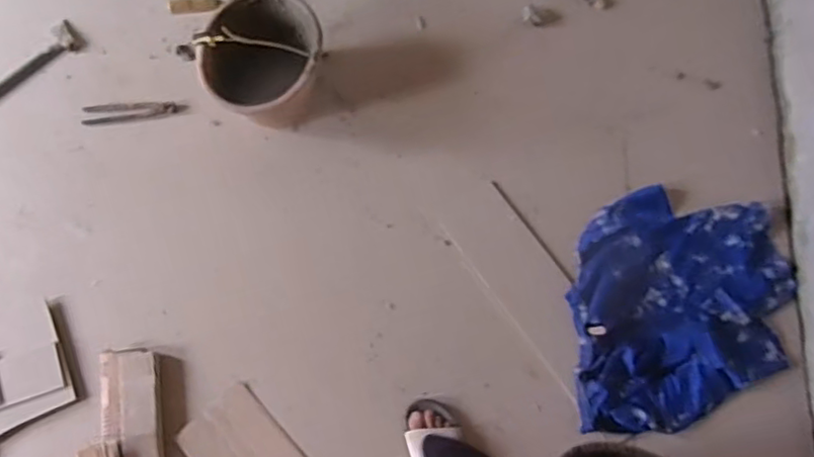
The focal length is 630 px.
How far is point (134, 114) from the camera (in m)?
1.477
